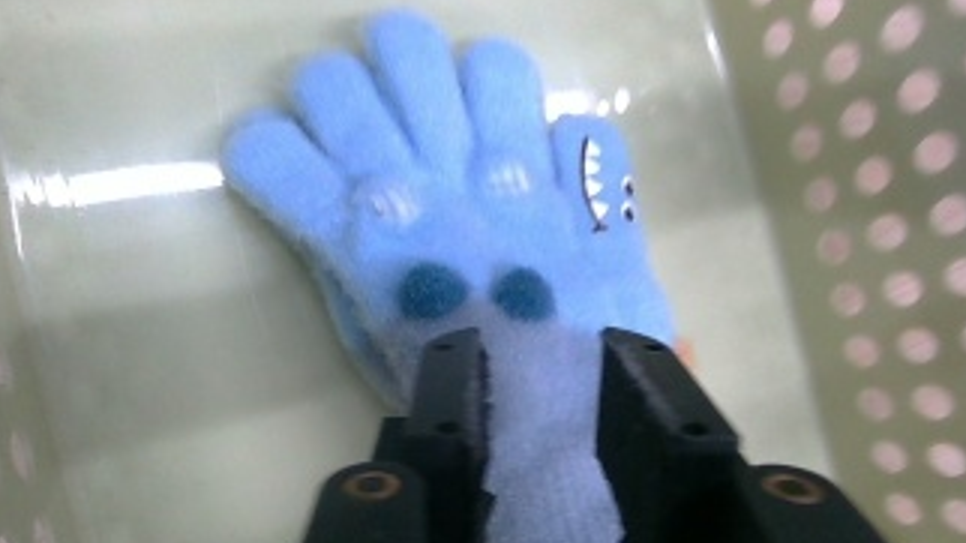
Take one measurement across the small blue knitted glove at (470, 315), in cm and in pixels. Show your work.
Actual span ≈ 7.6 cm
Opposite edges: (367, 377), (638, 216)
Span in the image = √((638 − 367)² + (377 − 216)²) = 315 px
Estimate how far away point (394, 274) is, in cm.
13.0
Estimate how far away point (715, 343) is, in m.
0.189
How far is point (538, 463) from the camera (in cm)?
11.9
